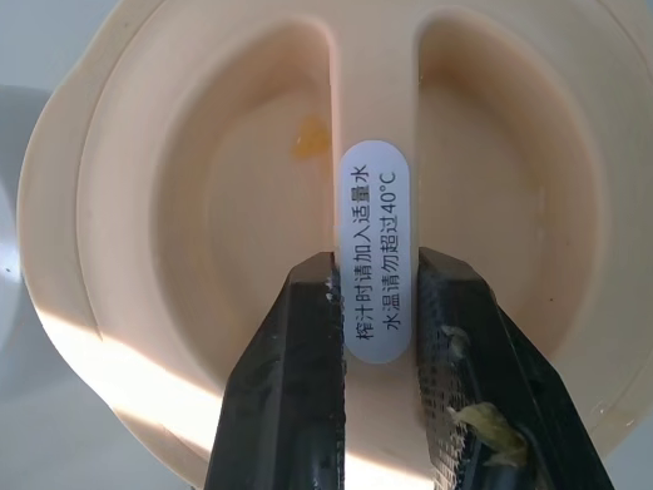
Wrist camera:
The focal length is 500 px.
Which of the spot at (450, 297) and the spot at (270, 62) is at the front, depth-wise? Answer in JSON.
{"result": "spot at (450, 297)"}
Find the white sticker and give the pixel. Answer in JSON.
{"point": [376, 250]}
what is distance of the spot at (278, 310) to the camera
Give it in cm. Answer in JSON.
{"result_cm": 7.7}
